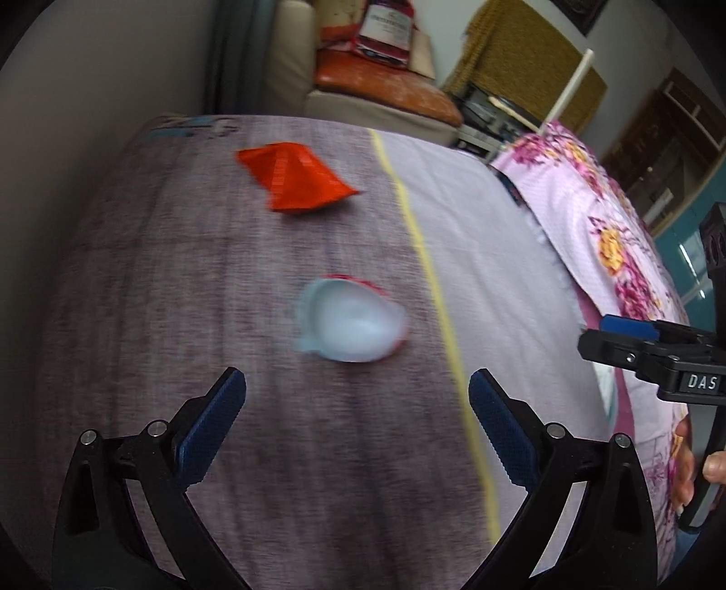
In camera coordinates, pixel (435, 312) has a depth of 224 millimeters.
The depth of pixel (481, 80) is 1159 millimeters.
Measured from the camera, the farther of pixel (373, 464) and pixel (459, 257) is pixel (459, 257).
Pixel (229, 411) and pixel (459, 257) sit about 249 millimeters from each other.
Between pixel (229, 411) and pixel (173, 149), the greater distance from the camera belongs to pixel (173, 149).
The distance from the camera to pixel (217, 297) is 172 millimeters.
